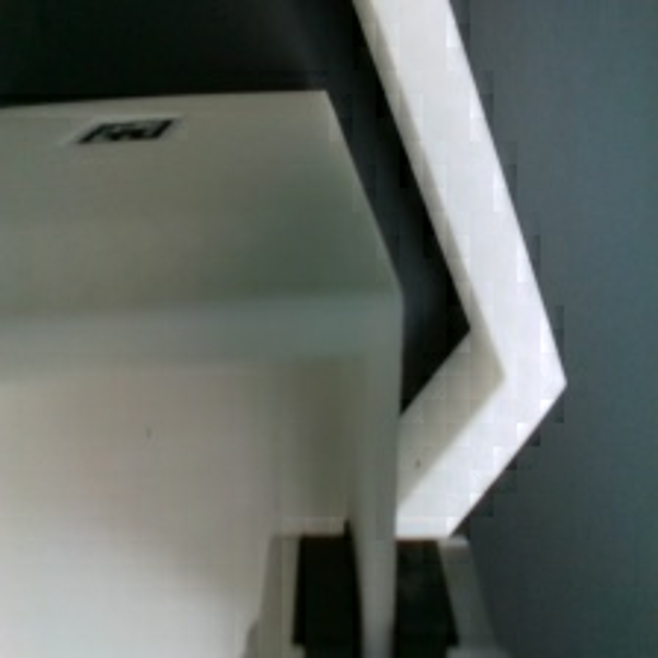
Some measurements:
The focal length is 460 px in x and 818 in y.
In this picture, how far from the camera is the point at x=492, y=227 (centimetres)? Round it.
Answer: 16 centimetres.
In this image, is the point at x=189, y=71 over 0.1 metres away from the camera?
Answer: Yep.
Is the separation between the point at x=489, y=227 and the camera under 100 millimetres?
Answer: Nope.
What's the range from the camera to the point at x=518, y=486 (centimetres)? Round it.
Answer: 23 centimetres.
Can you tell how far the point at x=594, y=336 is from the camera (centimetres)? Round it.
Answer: 22 centimetres.
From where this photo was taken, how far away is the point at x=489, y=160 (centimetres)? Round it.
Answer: 16 centimetres.
